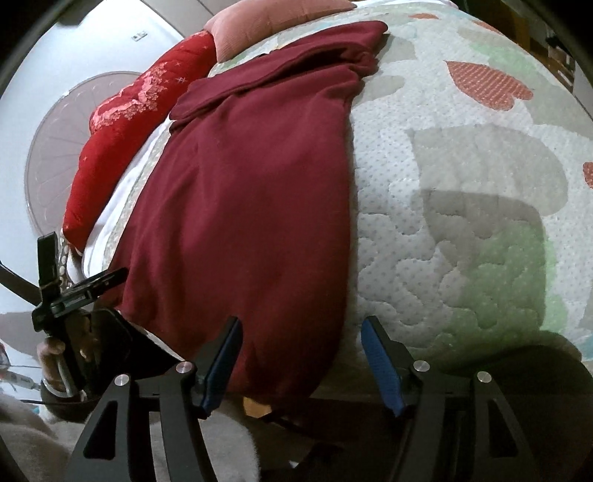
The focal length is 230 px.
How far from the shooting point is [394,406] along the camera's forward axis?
62mm

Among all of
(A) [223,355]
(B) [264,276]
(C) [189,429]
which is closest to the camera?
(C) [189,429]

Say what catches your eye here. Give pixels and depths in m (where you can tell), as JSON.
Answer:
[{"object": "patterned quilt", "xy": [463, 207], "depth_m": 0.095}, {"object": "red cushion", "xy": [122, 141], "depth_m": 0.408}, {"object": "pink pillow", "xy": [267, 22]}]

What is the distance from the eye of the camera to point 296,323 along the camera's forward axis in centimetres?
11.6

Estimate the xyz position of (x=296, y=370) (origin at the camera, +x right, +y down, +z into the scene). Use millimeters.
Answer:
(-1, 58, 115)

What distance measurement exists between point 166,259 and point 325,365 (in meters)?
0.148

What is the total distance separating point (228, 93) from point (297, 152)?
8.33 inches

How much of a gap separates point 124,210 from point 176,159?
19.2cm

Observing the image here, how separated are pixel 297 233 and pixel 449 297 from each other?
90mm

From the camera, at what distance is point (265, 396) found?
0.404ft

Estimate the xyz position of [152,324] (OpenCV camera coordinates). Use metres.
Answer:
(-0.124, 0.053, 0.164)

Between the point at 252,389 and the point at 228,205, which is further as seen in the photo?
the point at 228,205

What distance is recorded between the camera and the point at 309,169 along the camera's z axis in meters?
0.140

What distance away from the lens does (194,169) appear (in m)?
0.223

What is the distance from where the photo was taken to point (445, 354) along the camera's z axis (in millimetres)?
88

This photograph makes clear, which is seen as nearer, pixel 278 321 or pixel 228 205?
pixel 278 321

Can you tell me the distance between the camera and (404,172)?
0.116 m

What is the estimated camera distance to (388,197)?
11.8cm
